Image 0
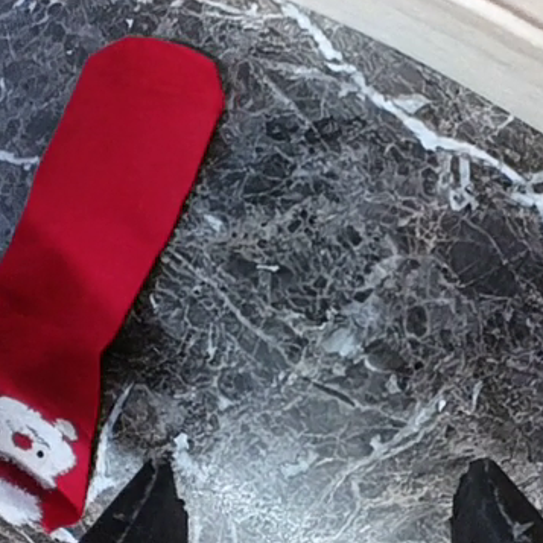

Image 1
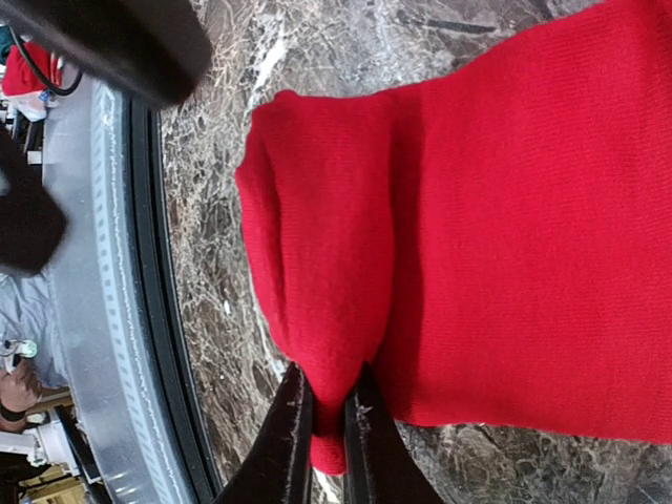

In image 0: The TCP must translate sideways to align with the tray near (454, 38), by 4 cm to the right.
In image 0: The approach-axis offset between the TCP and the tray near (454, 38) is 13 cm.
